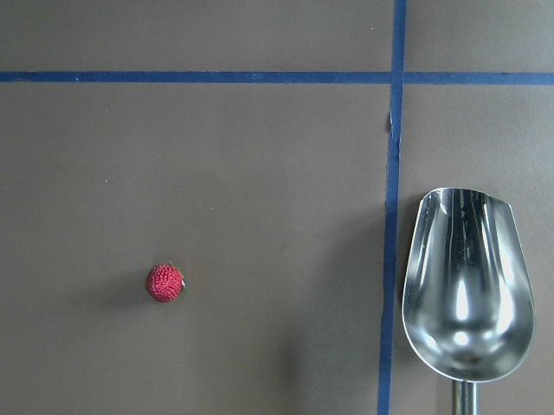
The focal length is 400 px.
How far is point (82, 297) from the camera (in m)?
0.37
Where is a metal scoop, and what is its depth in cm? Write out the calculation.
Position in the image: (468, 309)
Edge pixels: (402, 298), (533, 306)
Size in the image = √((533 - 402)² + (306 - 298)²) = 131 px
Real size ≈ 9.7 cm
Depth = focal length · real size / size in the image = 400 · 9.7 / 131 = 29.6 cm
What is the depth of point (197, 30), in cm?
35.5
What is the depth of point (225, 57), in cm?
35.4
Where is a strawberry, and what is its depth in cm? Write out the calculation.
Position in the image: (164, 280)
Edge pixels: (150, 295), (179, 269)
Size in the image = √((179 - 150)² + (295 - 269)²) = 39 px
Real size ≈ 3.2 cm
Depth = focal length · real size / size in the image = 400 · 3.2 / 39 = 32.8 cm
